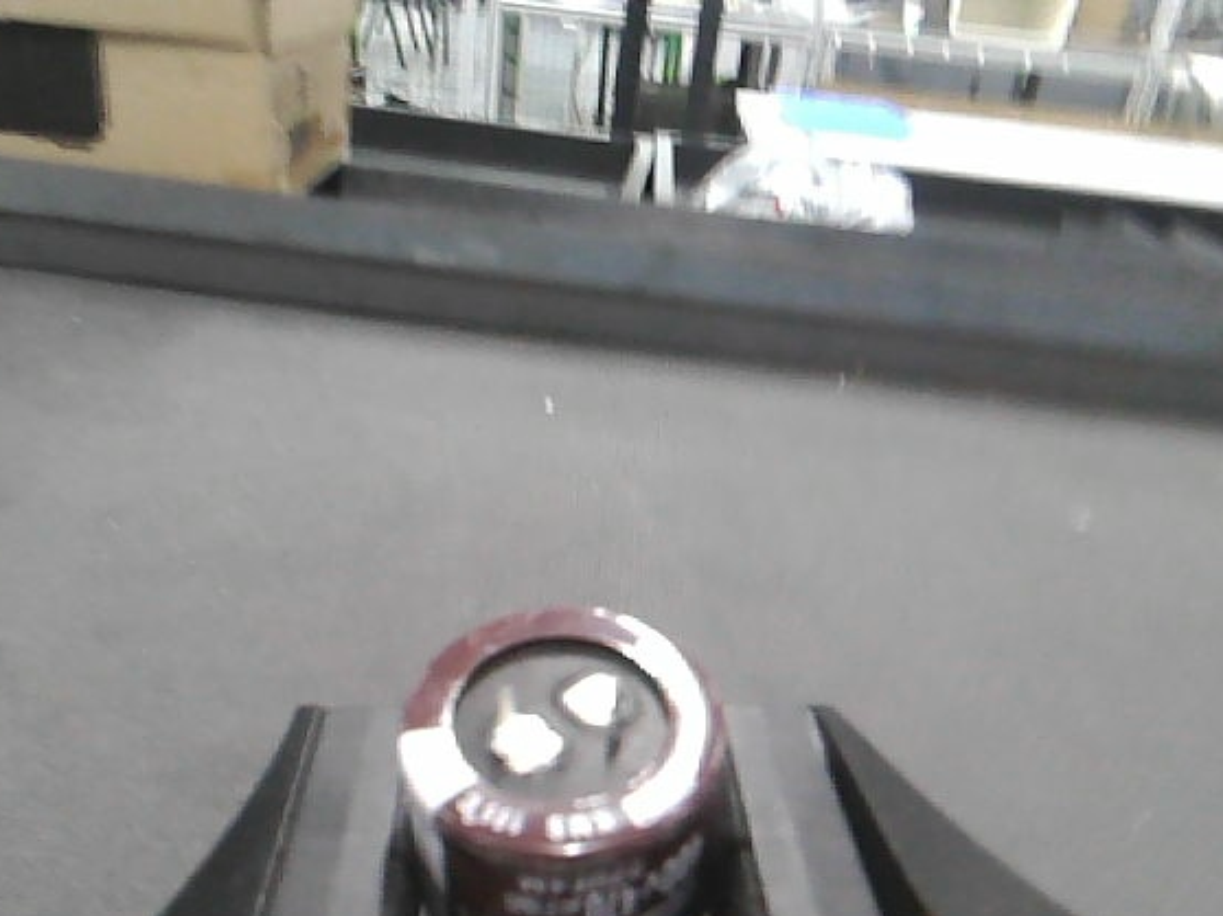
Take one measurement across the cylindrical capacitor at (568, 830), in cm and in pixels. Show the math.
Real size ~ 2.9 cm
Endpoints: (406, 830), (730, 830)
Size in the image = 730 - 406 = 324 px
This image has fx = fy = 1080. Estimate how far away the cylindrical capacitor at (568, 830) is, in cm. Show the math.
Distance from the camera = focal length * real size / size in the image = 1080 * 2.9 / 324 = 9.7 cm
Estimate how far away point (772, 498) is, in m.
0.629
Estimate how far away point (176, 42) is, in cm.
86.0
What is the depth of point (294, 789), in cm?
10.0
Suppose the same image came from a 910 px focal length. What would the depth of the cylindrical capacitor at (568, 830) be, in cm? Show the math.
Distance from the camera = focal length * real size / size in the image = 910 * 2.9 / 324 = 8.1 cm
